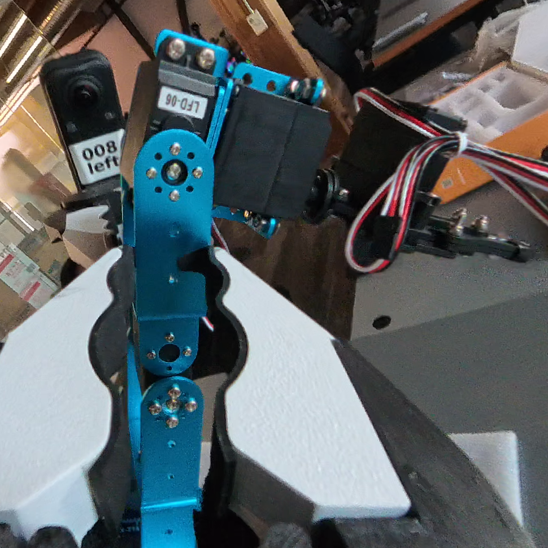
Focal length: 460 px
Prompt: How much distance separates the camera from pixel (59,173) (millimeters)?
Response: approximately 3128 mm

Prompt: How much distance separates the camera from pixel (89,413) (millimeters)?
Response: approximately 72 mm

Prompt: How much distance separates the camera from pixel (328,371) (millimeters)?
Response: approximately 90 mm

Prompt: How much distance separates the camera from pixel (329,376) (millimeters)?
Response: approximately 89 mm

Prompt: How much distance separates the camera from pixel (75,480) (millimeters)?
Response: approximately 62 mm

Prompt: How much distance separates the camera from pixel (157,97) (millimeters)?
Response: approximately 138 mm

